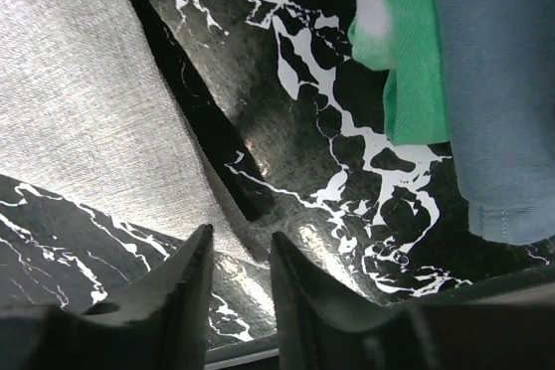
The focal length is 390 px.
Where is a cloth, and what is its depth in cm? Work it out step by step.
Pixel: (394, 25)
Edge pixels: (352, 48), (437, 40)
Size in the image = sqrt((437 - 352)**2 + (48 - 40)**2) = 85 px
Actual size ~ 2.1 cm
Depth = focal length * actual size / size in the image = 390 * 2.1 / 85 = 9.6 cm
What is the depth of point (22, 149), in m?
0.163
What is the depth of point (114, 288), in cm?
23.6
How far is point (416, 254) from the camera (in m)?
0.187
